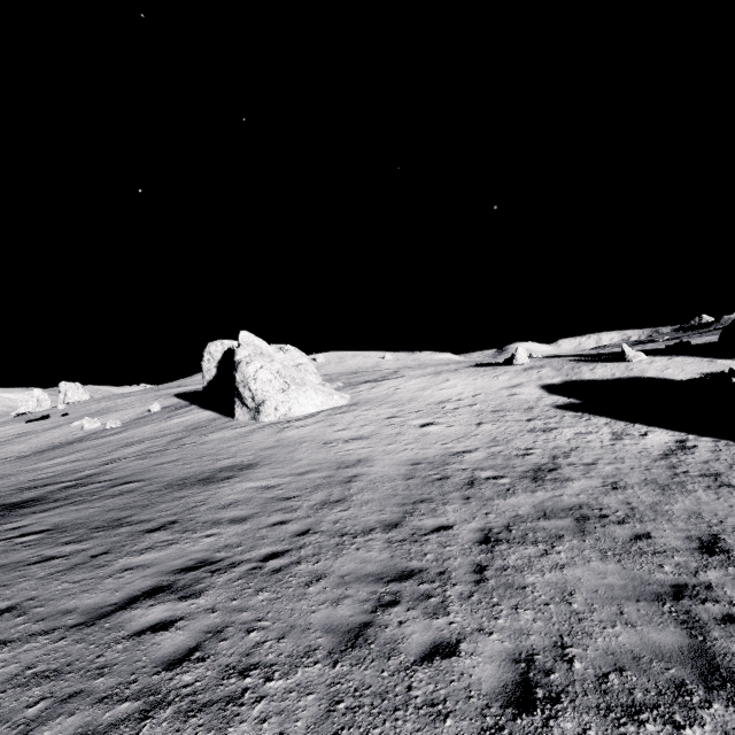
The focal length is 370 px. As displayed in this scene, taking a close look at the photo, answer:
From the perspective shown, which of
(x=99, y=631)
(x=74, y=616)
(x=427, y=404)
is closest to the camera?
(x=99, y=631)

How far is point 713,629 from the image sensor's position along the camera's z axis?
189 inches

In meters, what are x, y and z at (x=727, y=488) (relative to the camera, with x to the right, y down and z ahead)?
(10.41, 3.50, 10.62)

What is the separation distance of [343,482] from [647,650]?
9.21 m

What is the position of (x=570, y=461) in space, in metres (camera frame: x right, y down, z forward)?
(7.84, 3.62, 14.22)

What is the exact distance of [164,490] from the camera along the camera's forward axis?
13.4m

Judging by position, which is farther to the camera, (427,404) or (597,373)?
(597,373)

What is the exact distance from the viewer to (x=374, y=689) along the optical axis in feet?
13.3

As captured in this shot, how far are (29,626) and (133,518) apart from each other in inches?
208

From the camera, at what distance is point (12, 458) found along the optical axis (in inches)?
1282

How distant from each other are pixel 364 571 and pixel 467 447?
10962mm

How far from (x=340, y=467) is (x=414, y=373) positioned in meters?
27.1

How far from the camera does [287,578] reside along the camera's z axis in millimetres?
6648

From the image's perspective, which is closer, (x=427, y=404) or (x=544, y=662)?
(x=544, y=662)

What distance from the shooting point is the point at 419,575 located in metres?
6.52

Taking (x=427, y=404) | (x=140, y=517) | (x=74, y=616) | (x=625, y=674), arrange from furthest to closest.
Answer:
(x=427, y=404) > (x=140, y=517) > (x=74, y=616) > (x=625, y=674)

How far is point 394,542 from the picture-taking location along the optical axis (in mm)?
7969

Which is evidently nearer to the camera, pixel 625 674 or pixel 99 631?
pixel 625 674

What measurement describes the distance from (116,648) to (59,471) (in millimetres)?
21539

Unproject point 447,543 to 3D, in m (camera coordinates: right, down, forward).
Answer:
(1.70, 3.75, 7.81)

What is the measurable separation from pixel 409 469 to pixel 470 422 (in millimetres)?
8816

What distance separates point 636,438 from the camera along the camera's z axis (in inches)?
677

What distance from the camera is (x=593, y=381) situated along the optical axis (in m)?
28.8
